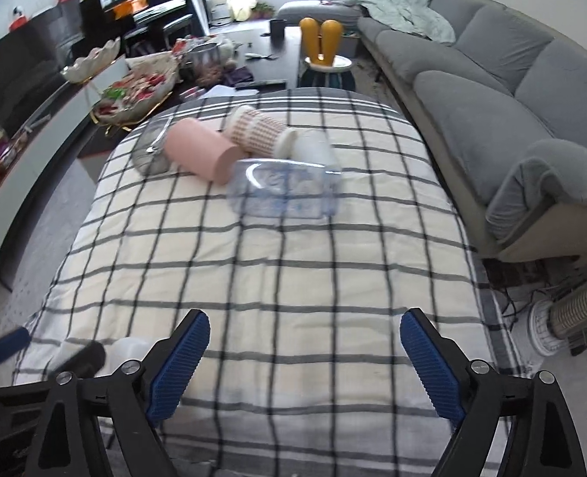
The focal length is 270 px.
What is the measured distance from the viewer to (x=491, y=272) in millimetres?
760

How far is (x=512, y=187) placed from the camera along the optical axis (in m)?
0.42

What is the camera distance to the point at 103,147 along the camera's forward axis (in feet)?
2.04

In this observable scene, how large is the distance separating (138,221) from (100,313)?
5.56 inches

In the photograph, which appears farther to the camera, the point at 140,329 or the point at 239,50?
the point at 239,50

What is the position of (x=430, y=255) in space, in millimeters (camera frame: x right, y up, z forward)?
(164, -21, 291)

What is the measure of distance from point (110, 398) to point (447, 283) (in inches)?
12.50

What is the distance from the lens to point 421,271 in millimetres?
281

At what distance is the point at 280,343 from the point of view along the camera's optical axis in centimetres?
24.6

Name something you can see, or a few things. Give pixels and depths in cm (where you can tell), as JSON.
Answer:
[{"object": "checked paper cup", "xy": [257, 131], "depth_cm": 34.9}, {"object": "clear printed cup", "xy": [283, 189]}, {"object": "grey sofa", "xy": [516, 107]}, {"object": "glass mug", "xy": [152, 150]}, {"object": "white cup", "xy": [128, 351]}, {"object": "pink cup", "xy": [201, 154], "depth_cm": 32.9}]

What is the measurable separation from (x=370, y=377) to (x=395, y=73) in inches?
58.26

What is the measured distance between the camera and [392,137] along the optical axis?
0.41m

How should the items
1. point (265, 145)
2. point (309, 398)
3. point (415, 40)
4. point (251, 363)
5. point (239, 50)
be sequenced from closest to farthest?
point (309, 398), point (251, 363), point (265, 145), point (239, 50), point (415, 40)

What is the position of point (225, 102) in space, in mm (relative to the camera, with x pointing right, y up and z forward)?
(-146, 287, 498)

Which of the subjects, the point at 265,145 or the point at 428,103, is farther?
the point at 428,103

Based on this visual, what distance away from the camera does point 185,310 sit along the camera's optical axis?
26.6cm

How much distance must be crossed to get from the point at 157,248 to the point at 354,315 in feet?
0.82

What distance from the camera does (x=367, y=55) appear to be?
1855 millimetres
